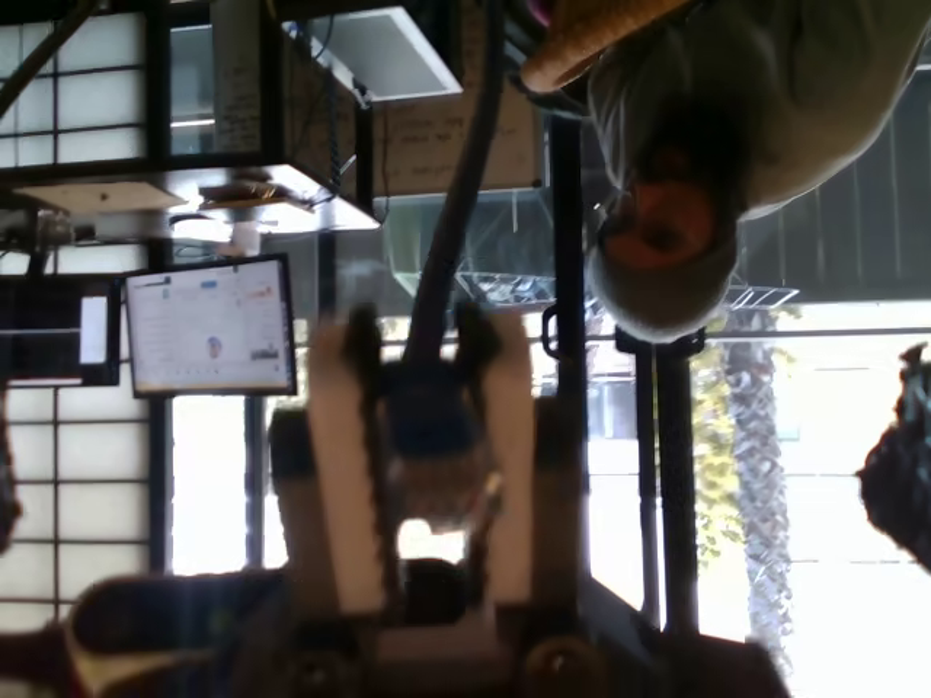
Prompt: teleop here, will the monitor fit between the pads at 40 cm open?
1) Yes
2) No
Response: 1)

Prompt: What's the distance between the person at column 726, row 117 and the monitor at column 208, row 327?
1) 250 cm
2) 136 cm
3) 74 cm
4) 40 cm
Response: 2)

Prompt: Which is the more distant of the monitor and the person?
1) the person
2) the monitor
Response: 2)

